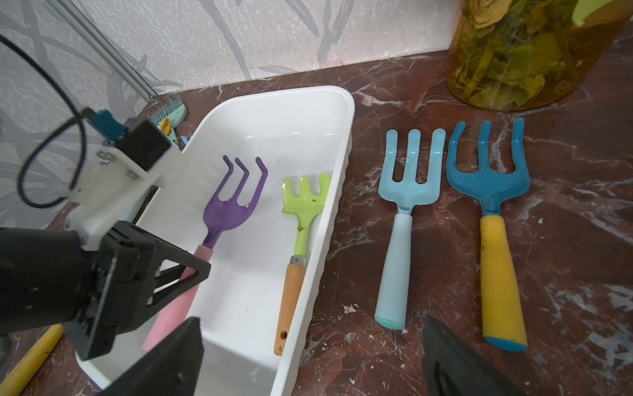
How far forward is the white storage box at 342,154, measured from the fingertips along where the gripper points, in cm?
Around 16.4 centimetres

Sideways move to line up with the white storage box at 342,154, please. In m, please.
Right: 0.032 metres

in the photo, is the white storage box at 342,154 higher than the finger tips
Yes

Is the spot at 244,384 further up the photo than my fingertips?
No

